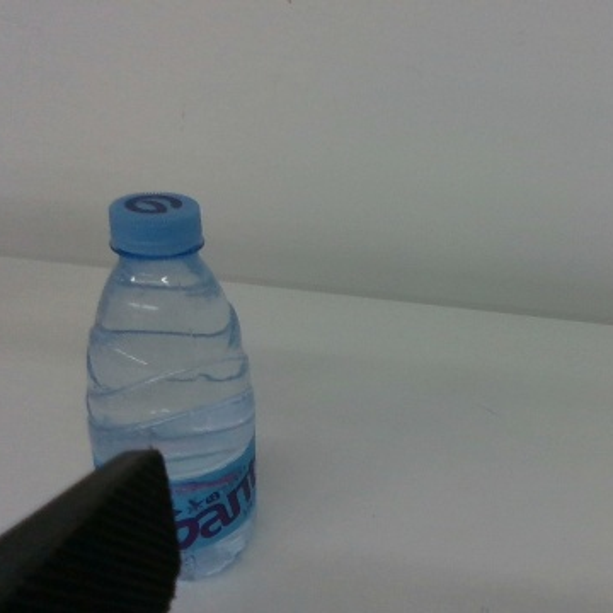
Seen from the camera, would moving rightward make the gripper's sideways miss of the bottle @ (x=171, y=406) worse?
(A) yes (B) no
A
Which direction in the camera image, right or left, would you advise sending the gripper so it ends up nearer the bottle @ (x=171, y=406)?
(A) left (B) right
A
